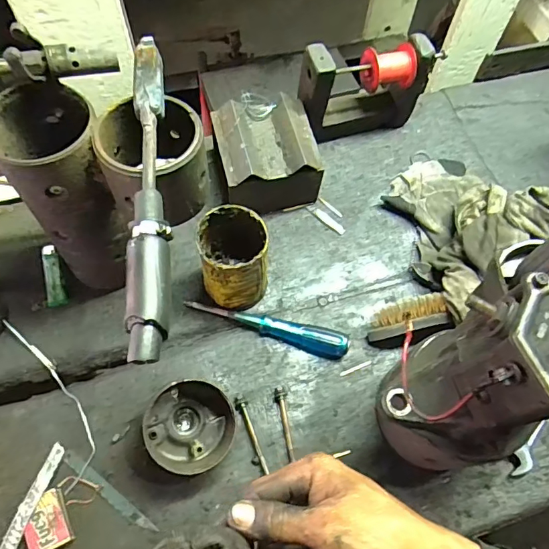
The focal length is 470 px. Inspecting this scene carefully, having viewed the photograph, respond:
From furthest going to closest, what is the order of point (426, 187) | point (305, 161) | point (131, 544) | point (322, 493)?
point (426, 187)
point (305, 161)
point (131, 544)
point (322, 493)

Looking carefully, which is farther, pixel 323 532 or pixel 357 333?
pixel 357 333

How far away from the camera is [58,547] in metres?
0.456

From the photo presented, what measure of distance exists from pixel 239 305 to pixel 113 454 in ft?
0.691

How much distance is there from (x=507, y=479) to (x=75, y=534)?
0.452m

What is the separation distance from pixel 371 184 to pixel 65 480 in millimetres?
522

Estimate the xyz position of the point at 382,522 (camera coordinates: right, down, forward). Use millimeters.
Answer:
(66, 150, 281)

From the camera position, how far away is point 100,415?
0.516m

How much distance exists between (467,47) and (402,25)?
328 millimetres

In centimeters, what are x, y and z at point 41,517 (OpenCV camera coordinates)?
(-22.8, 23.8, 45.9)

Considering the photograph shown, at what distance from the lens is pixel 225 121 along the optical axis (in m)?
0.588

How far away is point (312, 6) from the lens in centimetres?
206.7

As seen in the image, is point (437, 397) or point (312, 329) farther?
point (312, 329)

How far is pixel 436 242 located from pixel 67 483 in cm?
51.3

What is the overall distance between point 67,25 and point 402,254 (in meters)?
0.523

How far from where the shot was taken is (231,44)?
47.94 inches

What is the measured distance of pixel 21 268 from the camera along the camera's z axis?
57.1 cm

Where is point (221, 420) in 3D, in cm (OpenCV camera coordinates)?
(-5.7, 16.0, 51.3)

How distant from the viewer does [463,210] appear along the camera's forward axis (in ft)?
2.023

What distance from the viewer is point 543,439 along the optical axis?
20.19 inches

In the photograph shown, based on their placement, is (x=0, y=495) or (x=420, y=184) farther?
(x=420, y=184)

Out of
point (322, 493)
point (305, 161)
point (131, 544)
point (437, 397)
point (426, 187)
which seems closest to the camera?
point (322, 493)

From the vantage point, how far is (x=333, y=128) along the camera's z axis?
2.164 feet
